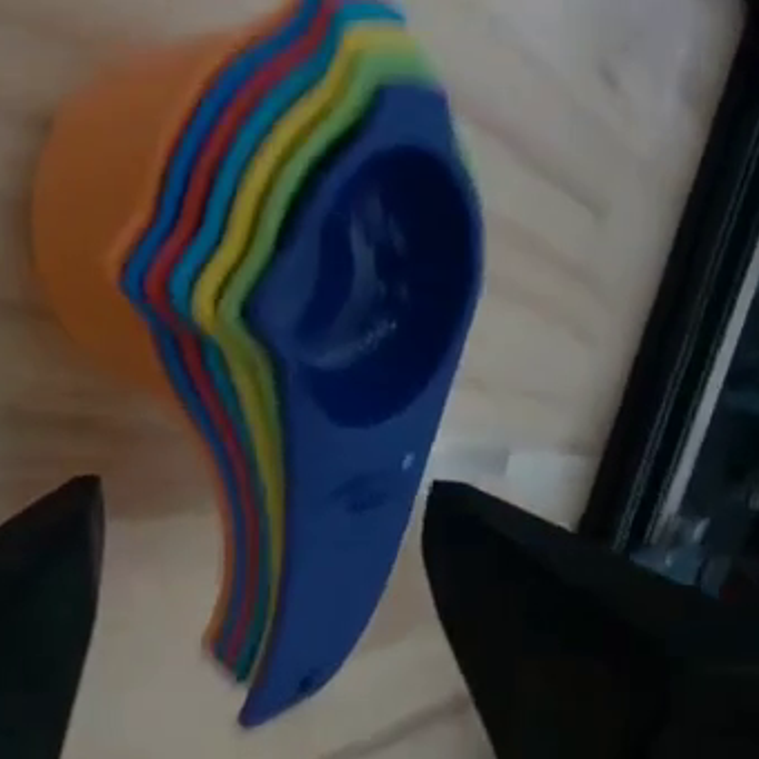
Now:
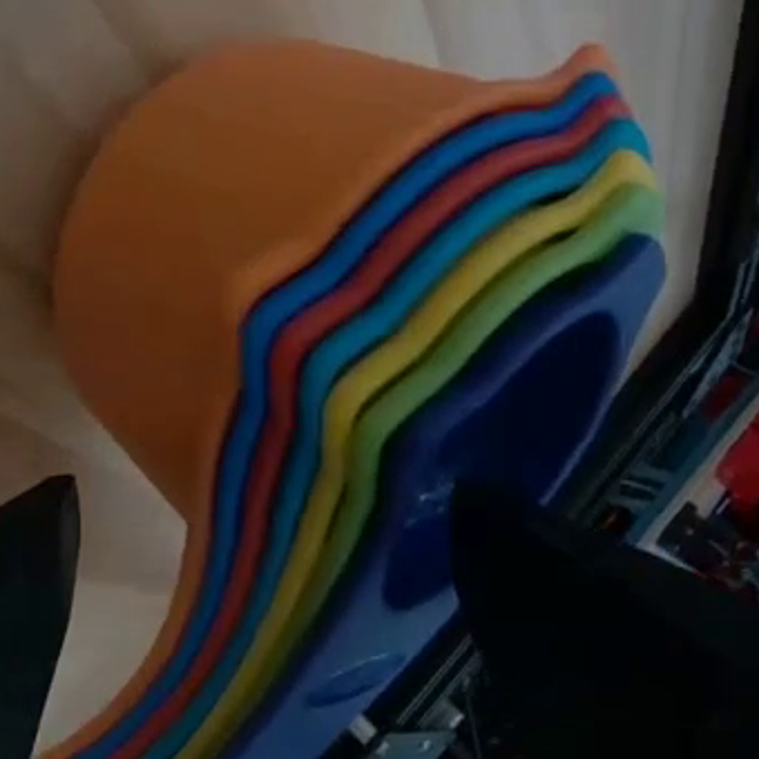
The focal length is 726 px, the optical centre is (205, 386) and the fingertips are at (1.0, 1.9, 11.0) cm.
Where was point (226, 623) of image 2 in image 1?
[242, 488]
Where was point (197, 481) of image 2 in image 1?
[171, 399]
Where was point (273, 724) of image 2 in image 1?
[299, 528]
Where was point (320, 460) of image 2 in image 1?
[218, 349]
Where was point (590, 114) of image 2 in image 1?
[314, 14]
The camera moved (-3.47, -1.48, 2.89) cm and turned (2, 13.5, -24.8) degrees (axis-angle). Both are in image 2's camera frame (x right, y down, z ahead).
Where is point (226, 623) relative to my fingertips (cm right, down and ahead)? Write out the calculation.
Same point in image 1: (242, 488)
Lens distortion: small
With the camera's turn undone = (242, 488) rotated by (-2, -13.5, 24.8) degrees = (21, 485)
Disparity in x = 21 − 226 = -205 px
Pixels from centre = 21 − 205 = -184 px
Depth = (focal length × move right − pixels from centre × move ahead) ÷ disparity = (726 × (-3.47) − (-184) × 2.89) ÷ (-205) = (-2519.22 − (-531.76)) ÷ (-205) = -1987.46 ÷ (-205) = 9.7 cm
Right of the camera = (x − centre x) × depth ÷ focal length = (226 − 205) × 9.7 ÷ 726 = 0.3 cm
Down from the camera = (y − centre y) × depth ÷ focal length = (623 − 386) × 9.7 ÷ 726 = 3.2 cm
From the fingertips = (right, down, depth) − fingertips = (0.3, 3.2, 9.7) − (1.0, 1.9, 11.0) = (-0.7, 1.3, -1.3) cm
Would the fingertips close on that exact spot? yes
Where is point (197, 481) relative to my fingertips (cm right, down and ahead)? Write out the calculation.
Same point in image 1: (171, 399)
Lens distortion: small
With the camera's turn undone = (171, 399) rotated by (-2, -13.5, 24.8) degrees = (-8, 371)
Disparity in x = -8 − 197 = -205 px
Pixels from centre = -8 − 205 = -213 px
Depth = (focal length × move right − pixels from centre × move ahead) ÷ disparity = (726 × (-3.47) − (-213) × 2.89) ÷ (-205) = (-2519.22 − (-615.57)) ÷ (-205) = -1903.65 ÷ (-205) = 9.3 cm
Right of the camera = (x − centre x) × depth ÷ focal length = (197 − 205) × 9.3 ÷ 726 = -0.1 cm
Down from the camera = (y − centre y) × depth ÷ focal length = (481 − 386) × 9.3 ÷ 726 = 1.2 cm
From the fingertips = (right, down, depth) − fingertips = (-0.1, 1.2, 9.3) − (1.0, 1.9, 11.0) = (-1.1, -0.7, -1.7) cm
Would the fingertips close on that exact spot? maybe
